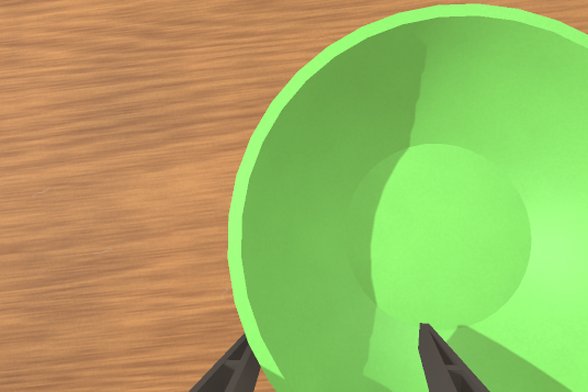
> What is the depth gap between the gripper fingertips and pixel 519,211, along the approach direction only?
22 millimetres
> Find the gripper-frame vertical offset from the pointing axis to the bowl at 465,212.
up by 27 millimetres
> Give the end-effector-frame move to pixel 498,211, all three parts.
right by 46 millimetres, up by 27 millimetres, forward by 22 millimetres
